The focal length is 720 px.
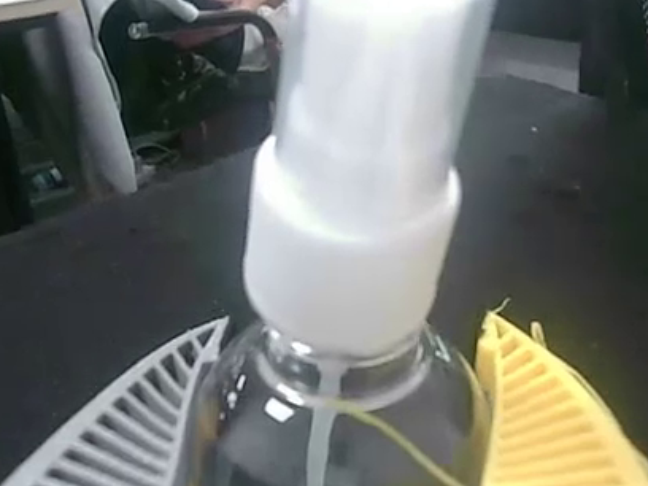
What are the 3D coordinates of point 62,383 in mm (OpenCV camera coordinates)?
(-91, 49, 258)

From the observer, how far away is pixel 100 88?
4.941 ft

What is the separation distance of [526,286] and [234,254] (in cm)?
12.8

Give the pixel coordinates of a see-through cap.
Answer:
(383, 37)

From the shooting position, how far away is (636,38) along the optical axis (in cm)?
43.4

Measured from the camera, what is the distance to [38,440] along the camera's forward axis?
9.23 inches

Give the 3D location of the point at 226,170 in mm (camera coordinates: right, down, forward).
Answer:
(-56, -42, 414)

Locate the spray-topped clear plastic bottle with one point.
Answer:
(335,440)

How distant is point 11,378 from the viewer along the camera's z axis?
0.262 m

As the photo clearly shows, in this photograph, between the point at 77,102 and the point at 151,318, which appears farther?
the point at 77,102

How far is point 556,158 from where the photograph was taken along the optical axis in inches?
15.57

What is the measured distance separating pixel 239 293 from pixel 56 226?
124 mm

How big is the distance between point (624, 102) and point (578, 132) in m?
0.062

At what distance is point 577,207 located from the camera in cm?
34.4

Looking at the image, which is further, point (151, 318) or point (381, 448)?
point (151, 318)

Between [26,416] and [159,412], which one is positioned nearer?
[159,412]

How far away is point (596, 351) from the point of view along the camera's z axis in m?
0.251

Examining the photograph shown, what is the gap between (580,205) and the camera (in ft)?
1.132

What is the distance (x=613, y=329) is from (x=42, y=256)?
249mm
